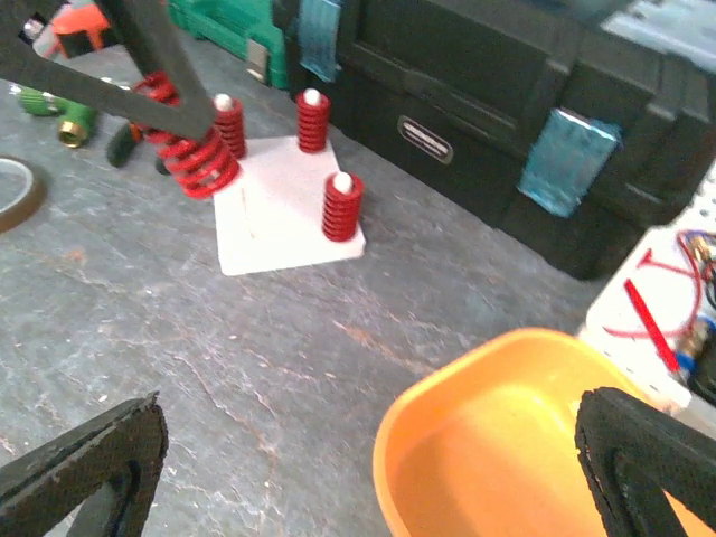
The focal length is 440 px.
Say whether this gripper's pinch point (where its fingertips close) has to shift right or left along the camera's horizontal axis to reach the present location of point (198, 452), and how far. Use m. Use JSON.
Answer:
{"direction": "left", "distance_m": 0.098}

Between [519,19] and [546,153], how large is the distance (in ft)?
0.31

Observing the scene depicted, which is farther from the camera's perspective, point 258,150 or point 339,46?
point 258,150

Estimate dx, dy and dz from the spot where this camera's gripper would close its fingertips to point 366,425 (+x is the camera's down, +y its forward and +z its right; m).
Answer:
(0.072, 0.192, 0.007)

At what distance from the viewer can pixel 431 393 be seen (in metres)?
0.24

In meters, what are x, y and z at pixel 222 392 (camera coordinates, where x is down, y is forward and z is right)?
(0.085, 0.293, -0.090)

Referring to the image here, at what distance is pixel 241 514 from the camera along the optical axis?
0.25 metres

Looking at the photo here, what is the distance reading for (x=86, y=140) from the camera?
17.23 inches

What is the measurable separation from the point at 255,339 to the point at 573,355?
0.21 m

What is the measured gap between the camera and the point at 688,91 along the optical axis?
0.838 feet

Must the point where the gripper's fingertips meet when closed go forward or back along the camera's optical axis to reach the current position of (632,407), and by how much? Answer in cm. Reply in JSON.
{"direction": "back", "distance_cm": 1.9}

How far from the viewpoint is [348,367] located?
0.31 meters

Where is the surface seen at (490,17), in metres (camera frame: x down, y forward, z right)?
(-0.175, 0.302, 0.095)

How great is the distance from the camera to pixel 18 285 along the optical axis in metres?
0.33

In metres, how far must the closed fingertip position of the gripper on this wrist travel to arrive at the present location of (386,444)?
0.14

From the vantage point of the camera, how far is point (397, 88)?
1.235 feet

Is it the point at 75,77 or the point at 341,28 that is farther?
the point at 341,28

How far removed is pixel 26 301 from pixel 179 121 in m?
0.25

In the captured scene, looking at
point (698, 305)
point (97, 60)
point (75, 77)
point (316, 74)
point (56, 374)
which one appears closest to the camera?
point (75, 77)

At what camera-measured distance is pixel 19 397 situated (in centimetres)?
27.8

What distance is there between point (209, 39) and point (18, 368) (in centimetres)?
48.0

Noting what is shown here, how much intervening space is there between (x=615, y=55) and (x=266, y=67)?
367 millimetres

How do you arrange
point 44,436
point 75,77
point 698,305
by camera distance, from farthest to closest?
point 698,305 → point 44,436 → point 75,77

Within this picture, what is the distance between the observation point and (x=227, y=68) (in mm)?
546

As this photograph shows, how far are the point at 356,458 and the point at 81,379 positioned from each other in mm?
191

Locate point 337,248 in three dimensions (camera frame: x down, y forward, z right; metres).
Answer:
(-0.015, 0.360, -0.015)
